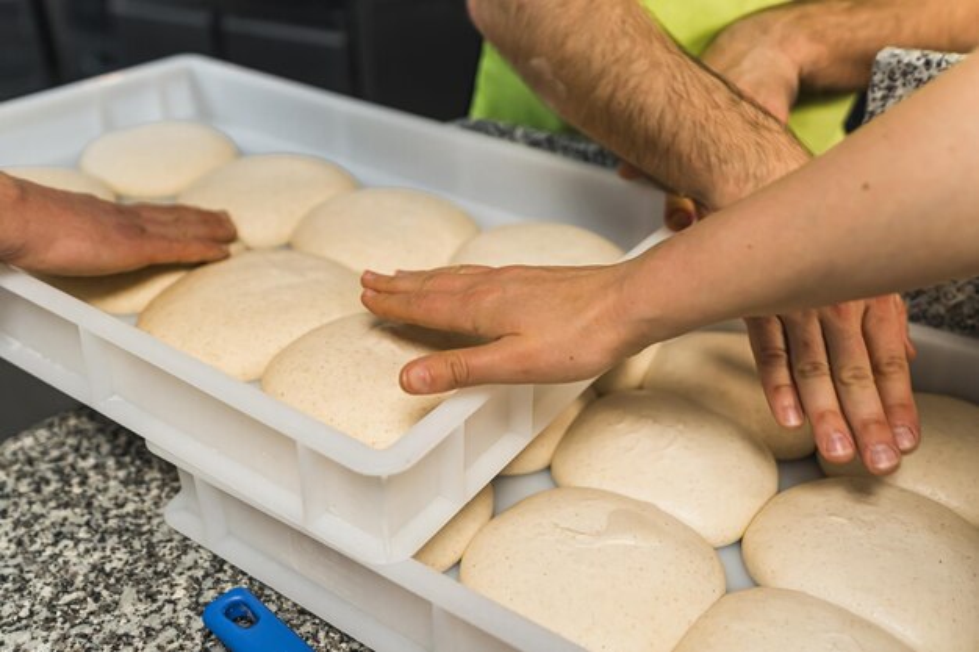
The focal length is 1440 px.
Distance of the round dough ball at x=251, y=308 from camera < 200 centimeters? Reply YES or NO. YES
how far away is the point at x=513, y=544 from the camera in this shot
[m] 0.755 meters
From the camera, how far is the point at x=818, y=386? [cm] 79.7 centimeters
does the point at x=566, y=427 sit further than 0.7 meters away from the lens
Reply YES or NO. YES
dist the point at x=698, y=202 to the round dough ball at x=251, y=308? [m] 0.307 meters
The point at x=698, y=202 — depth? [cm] 96.8 centimeters
